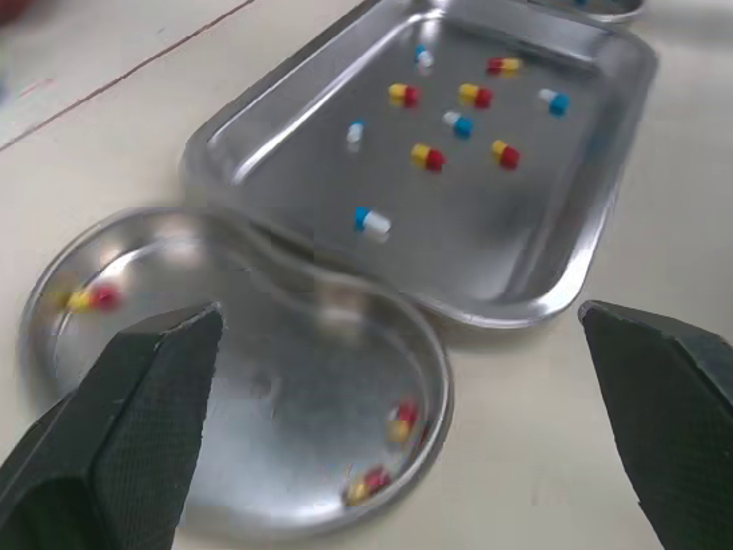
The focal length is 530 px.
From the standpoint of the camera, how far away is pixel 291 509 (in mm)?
184

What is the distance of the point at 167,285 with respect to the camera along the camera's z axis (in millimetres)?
242

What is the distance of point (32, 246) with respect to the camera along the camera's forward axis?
24.5 centimetres

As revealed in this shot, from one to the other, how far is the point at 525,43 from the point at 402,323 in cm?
29.3

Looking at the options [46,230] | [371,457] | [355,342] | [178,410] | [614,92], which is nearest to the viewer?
[178,410]

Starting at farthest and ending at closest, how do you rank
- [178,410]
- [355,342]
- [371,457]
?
[355,342] > [371,457] > [178,410]

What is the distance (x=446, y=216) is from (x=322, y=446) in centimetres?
14.2

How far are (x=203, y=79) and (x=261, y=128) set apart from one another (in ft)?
0.24

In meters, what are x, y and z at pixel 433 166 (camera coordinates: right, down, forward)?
(0.039, -0.063, 0.308)

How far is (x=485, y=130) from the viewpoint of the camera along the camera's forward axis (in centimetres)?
33.7

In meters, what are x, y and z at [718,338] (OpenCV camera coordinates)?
(0.049, 0.009, 0.073)

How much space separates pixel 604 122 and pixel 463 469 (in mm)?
251

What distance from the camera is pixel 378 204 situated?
287 mm

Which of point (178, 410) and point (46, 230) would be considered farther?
point (46, 230)

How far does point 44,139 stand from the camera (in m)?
0.30

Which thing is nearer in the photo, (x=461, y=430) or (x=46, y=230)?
(x=461, y=430)

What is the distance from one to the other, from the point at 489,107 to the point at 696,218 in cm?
14.3

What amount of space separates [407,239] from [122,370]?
0.698ft

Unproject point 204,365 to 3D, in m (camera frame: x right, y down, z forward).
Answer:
(-0.027, 0.015, 0.088)

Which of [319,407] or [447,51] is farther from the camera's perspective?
[447,51]

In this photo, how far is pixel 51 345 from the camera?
8.19 inches

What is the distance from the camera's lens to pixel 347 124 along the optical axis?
1.085 feet

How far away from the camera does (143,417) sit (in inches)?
2.60
